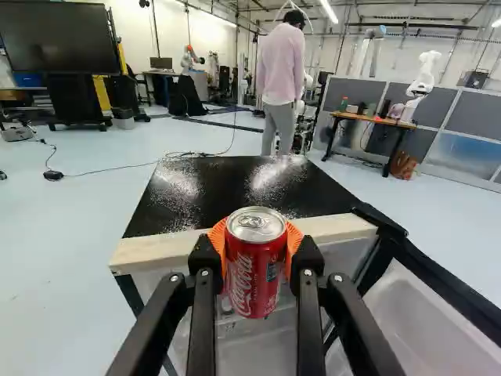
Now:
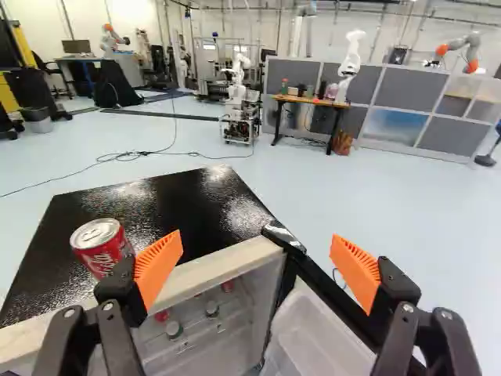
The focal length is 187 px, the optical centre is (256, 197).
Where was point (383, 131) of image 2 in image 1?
[453, 159]
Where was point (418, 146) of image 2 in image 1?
[495, 181]
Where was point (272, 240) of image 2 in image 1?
[364, 219]
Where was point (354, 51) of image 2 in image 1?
[427, 71]
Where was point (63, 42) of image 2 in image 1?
[151, 59]
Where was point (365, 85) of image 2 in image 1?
[436, 108]
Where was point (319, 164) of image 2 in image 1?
[374, 184]
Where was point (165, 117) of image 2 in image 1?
[224, 127]
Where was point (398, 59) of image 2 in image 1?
[476, 83]
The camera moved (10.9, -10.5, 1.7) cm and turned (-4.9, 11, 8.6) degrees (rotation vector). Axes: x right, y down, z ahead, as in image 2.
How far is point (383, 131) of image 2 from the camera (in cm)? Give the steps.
Same point in image 1: (453, 159)
Lens distortion: too large to triangulate
Depth ~ 304.8 cm
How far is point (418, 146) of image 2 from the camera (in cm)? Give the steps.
Same point in image 1: (495, 181)
Lens distortion: too large to triangulate
Depth ~ 299.7 cm
